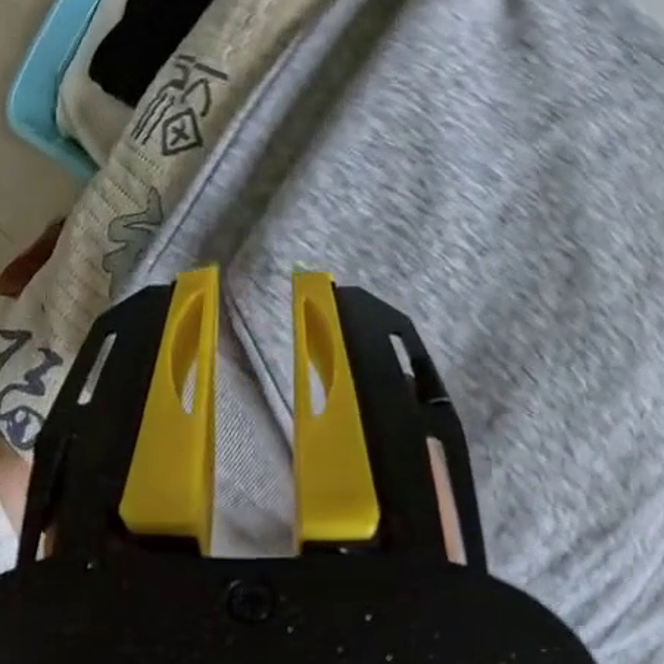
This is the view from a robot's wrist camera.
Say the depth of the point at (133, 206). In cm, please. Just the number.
19.2

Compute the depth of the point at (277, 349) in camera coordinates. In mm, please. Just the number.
174

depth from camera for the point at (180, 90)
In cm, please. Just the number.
18.4

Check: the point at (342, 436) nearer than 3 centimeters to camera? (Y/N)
N

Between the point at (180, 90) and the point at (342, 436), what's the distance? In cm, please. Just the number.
19.7

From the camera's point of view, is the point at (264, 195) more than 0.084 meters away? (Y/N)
Y

